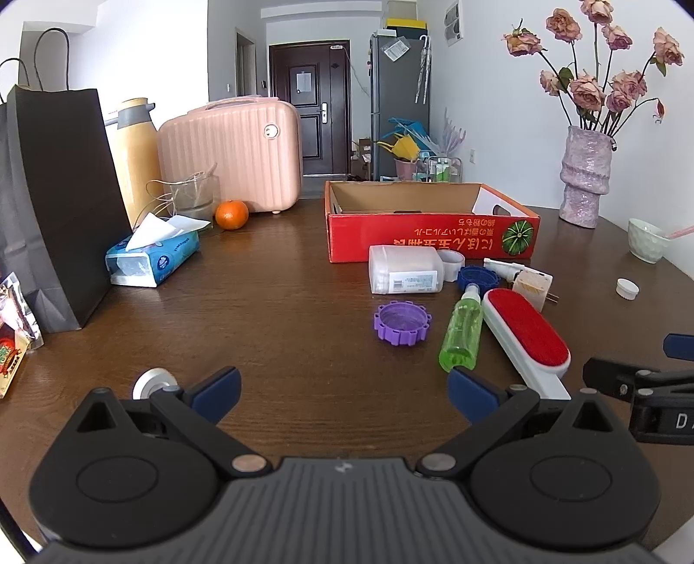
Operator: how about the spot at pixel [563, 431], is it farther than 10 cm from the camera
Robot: No
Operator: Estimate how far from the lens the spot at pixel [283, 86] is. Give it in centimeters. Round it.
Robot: Approximately 404 cm
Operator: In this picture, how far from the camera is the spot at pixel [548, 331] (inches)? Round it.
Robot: Approximately 10 in
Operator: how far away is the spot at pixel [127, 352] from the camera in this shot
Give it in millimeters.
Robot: Approximately 286 mm
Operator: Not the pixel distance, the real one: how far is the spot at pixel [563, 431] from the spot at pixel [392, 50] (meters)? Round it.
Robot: Approximately 3.32 m
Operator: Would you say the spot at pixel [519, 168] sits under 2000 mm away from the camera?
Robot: Yes
